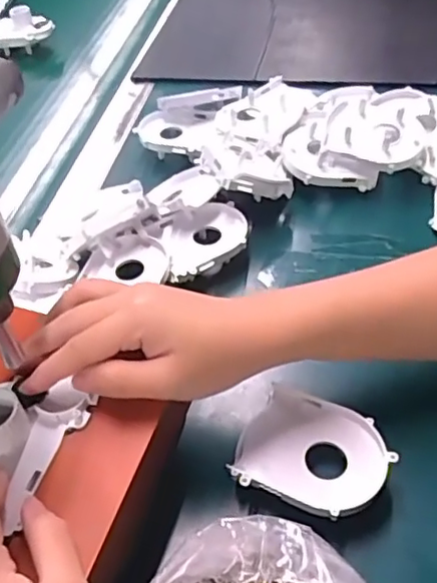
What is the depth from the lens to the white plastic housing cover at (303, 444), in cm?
35.8
